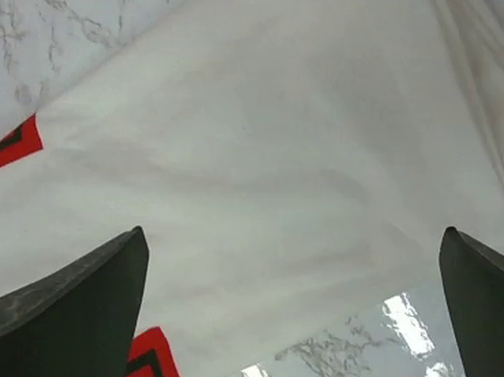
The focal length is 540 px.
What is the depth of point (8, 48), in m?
0.309
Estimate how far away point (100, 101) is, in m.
0.288
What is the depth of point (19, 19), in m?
0.302
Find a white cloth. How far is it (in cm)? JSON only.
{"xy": [335, 107], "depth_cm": 23.9}
